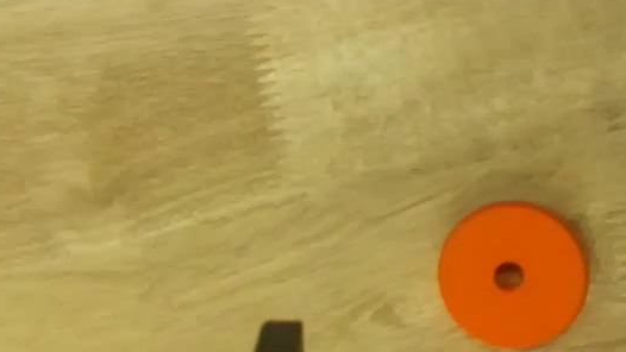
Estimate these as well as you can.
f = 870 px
[INFO] depth to the spot at 155,328: 24.8 centimetres
[INFO] the spot at 219,299 to the spot at 398,246 dist: 5.3 centimetres
[INFO] the spot at 219,299 distance from lens: 24.3 centimetres
[INFO] depth to the spot at 398,246: 23.0 centimetres
[INFO] point-to-point distance the spot at 326,145–the spot at 564,138: 6.2 centimetres
